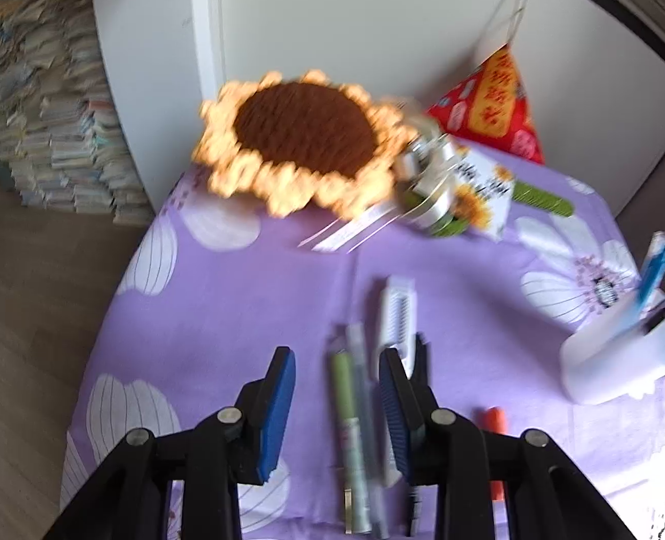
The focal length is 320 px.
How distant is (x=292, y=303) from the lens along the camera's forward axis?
22.1 cm

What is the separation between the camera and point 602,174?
0.536 meters

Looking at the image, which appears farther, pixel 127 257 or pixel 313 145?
pixel 127 257

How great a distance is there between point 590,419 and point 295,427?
0.244 m

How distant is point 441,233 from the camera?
0.249m

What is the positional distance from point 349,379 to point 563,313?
0.707ft

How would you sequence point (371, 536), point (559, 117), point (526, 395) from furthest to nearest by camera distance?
point (559, 117) → point (526, 395) → point (371, 536)

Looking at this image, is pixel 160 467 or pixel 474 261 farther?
pixel 474 261

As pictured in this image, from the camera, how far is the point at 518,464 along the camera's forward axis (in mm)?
56

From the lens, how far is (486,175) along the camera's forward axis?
0.934 feet

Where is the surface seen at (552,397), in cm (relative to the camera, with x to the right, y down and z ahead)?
(17.4, 10.1, 18.9)

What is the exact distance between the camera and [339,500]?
14.8 centimetres

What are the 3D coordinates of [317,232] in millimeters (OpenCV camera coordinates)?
(-11, -29, 242)

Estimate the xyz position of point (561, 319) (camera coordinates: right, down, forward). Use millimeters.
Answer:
(211, 45, 231)

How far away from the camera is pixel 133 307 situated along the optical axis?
20.5cm

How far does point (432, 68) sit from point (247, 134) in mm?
413

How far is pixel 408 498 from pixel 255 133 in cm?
28.6

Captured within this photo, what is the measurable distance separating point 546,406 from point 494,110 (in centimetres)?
40.5

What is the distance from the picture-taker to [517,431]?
17.5 cm

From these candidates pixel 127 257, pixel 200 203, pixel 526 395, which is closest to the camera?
pixel 526 395

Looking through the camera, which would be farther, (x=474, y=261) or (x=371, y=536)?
(x=474, y=261)

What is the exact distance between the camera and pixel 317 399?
0.184 metres

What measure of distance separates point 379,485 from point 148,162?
774 millimetres
